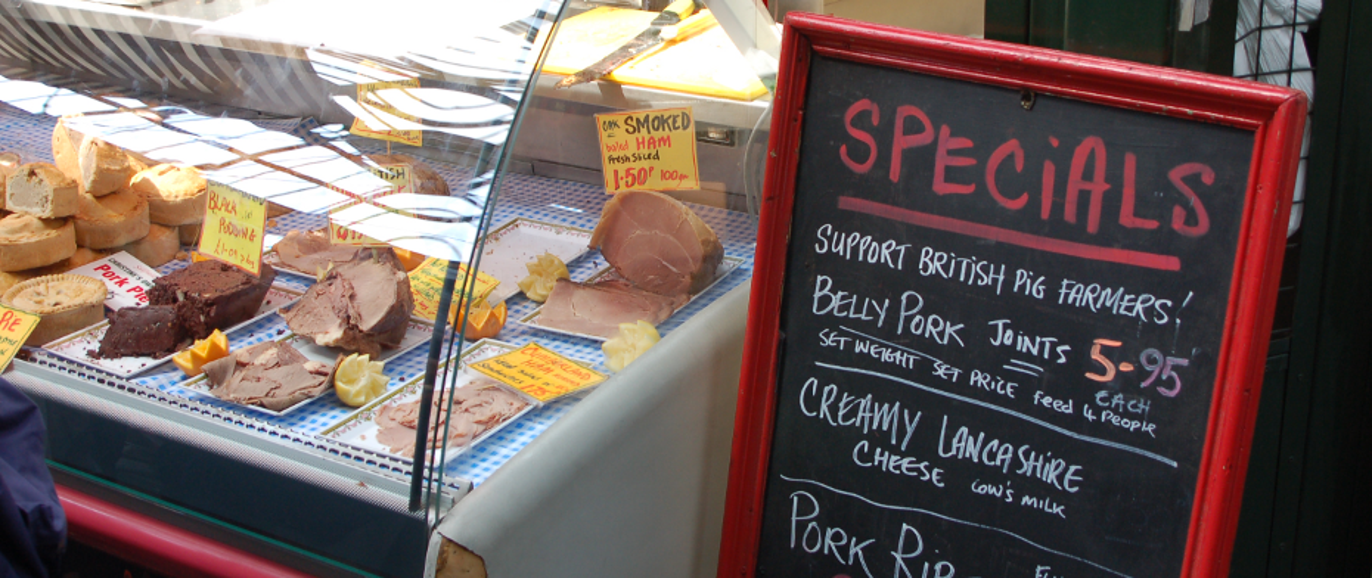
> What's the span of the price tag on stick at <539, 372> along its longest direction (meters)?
approx. 0.15 meters
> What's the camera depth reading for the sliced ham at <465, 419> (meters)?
approx. 1.26 meters
